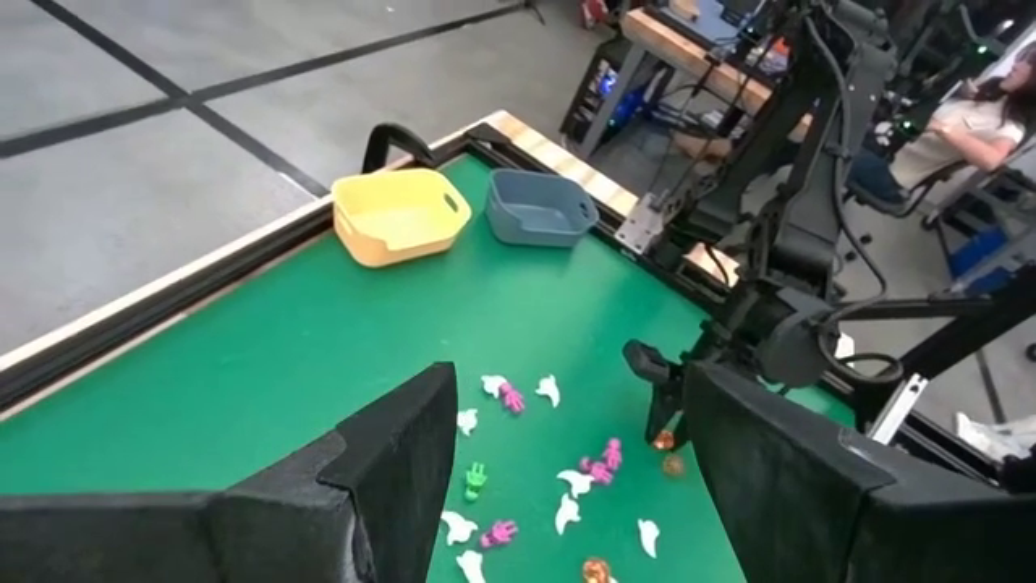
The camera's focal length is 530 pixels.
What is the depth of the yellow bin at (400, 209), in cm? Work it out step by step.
Actual span ≈ 17.0 cm
Edges: (334, 226), (468, 206)
Span in pixels = √((468 − 334)² + (226 − 206)²) = 135 px
Depth = focal length × actual span / span in pixels = 530 × 17.0 / 135 = 66.7 cm
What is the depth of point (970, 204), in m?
4.277
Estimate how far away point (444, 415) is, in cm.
9.2
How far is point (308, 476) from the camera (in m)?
0.061
